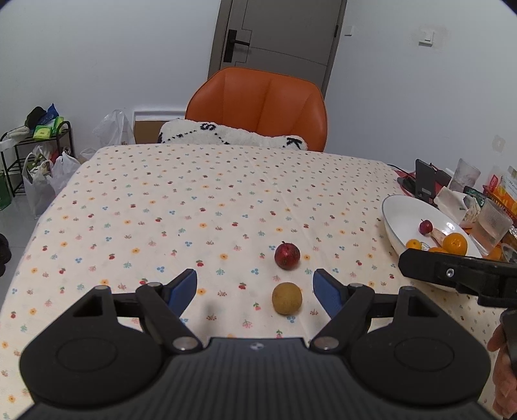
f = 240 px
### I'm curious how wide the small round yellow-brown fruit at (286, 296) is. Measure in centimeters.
2.4 cm or so.

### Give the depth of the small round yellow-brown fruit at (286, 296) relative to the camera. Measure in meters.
Approximately 0.183 m.

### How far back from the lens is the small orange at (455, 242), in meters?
It's about 0.232 m away.

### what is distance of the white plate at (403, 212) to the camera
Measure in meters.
Somewhere near 0.334 m.

